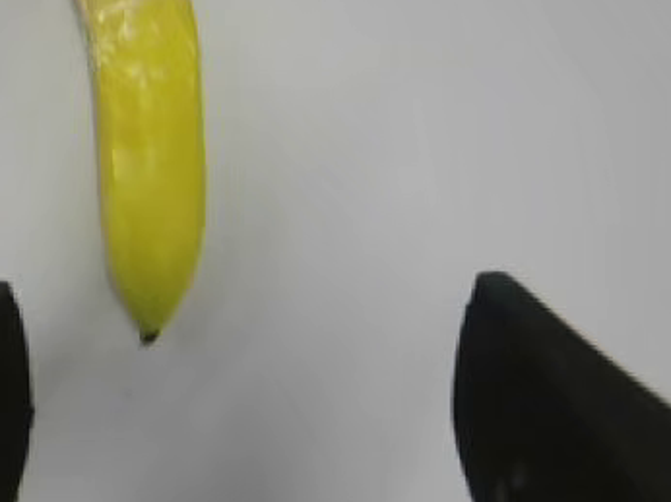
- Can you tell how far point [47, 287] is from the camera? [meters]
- Along the camera's viewing axis, point [47, 287] is 0.294 m out.
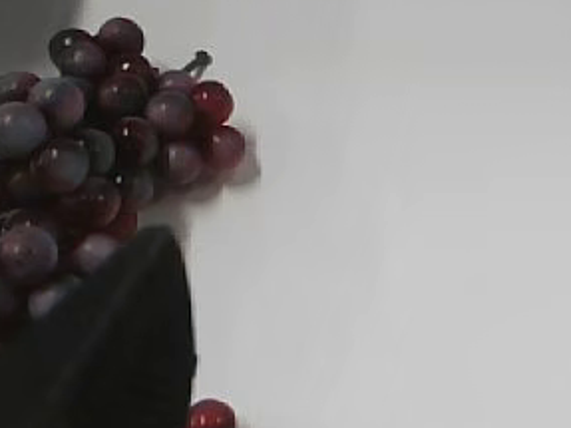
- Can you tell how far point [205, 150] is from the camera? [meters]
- Along the camera's viewing axis, point [205, 150] is 0.390 m out.
